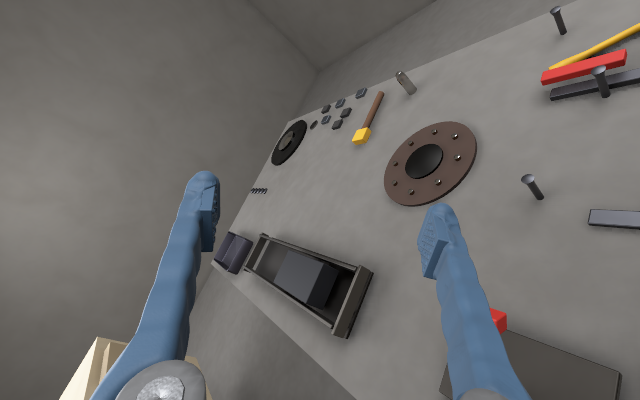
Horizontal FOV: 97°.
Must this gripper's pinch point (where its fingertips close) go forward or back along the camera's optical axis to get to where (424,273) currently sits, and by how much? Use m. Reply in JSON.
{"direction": "back", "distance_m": 0.027}

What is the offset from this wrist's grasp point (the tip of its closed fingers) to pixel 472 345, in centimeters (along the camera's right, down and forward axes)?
(4.6, 4.0, -8.8)

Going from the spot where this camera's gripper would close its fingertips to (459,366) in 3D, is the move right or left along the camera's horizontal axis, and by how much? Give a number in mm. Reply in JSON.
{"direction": "right", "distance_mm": 44}

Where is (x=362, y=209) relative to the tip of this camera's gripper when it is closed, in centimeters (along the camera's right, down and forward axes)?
(10.7, 1.9, 54.9)

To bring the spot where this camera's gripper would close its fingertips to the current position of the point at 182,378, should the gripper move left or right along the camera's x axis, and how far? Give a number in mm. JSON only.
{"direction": "left", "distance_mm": 33}

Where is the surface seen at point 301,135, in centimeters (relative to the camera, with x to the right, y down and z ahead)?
(-8.4, -29.2, 127.9)

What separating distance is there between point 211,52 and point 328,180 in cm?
274.9

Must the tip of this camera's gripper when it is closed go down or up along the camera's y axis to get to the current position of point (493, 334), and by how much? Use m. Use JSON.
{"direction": "down", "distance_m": 0.038}

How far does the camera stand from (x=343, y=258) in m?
0.687

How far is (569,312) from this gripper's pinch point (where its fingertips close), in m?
0.367

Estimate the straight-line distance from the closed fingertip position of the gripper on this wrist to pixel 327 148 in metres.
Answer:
0.893

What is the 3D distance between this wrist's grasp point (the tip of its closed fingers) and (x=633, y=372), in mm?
373

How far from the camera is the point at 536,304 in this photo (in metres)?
0.370

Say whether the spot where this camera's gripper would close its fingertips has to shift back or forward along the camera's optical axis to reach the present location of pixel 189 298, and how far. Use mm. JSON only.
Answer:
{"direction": "back", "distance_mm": 75}

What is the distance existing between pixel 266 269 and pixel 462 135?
0.675 meters

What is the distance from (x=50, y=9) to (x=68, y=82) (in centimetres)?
56.2

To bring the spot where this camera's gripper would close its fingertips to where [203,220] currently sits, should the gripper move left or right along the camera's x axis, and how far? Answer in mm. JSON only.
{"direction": "left", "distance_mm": 58}

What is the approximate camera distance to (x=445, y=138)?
62.3 centimetres

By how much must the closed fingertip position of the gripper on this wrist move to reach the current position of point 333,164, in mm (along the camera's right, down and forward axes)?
(44, -126, 777)

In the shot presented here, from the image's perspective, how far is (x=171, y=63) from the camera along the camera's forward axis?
2.738 m
